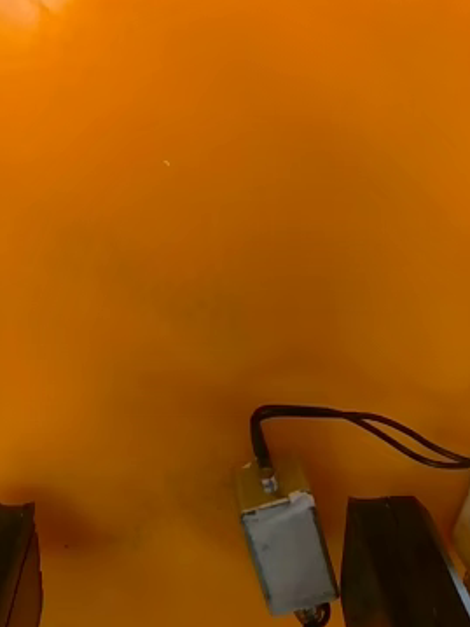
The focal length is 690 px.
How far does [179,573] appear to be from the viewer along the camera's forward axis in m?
0.120

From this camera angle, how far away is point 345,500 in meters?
0.117

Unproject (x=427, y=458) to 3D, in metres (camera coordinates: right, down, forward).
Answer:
(0.030, 0.022, 0.115)

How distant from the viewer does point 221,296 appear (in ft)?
0.330

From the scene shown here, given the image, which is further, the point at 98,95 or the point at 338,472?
the point at 338,472

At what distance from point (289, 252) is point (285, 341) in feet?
0.046

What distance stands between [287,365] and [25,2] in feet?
0.208

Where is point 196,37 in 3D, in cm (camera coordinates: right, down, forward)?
(-0.5, -3.6, 8.6)

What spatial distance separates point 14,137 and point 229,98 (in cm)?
2.9

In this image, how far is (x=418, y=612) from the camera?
0.292ft

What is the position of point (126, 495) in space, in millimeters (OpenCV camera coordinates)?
(-17, 28, 113)

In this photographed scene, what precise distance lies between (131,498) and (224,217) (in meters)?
0.048

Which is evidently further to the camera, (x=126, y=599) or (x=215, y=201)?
(x=126, y=599)

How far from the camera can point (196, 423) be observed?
109mm

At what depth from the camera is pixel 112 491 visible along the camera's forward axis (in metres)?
0.112

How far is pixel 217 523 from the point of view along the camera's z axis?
0.116 metres

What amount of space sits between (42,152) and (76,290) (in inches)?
0.80

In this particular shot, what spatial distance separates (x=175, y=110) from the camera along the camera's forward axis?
0.089 meters

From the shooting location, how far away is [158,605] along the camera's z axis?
0.122 m

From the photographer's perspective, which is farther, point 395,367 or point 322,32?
point 395,367
